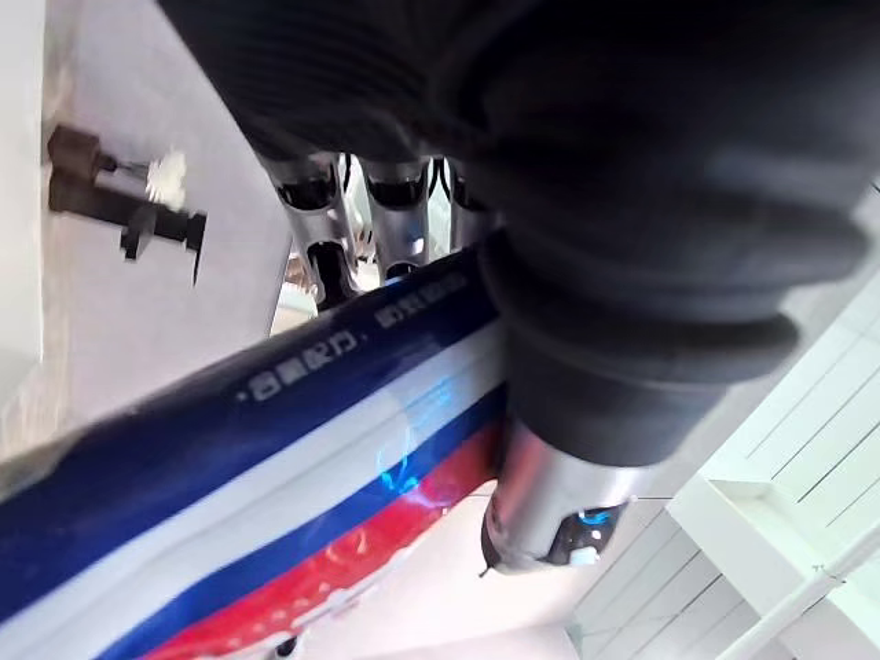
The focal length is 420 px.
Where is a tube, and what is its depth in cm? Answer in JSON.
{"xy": [274, 483], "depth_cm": 7.5}
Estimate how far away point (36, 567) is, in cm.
6.0
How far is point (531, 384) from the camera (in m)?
0.07
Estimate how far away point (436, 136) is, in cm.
6.5
